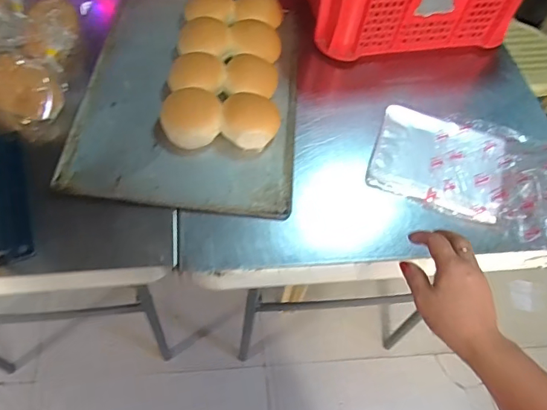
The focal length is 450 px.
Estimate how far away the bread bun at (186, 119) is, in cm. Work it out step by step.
Opposite edges: (159, 119), (221, 119)
Physical size ≈ 9.1 cm
Size in pixels = 221 - 159 = 62 px
Depth = focal length · physical size / size in pixels = 450 · 9.1 / 62 = 66.0 cm
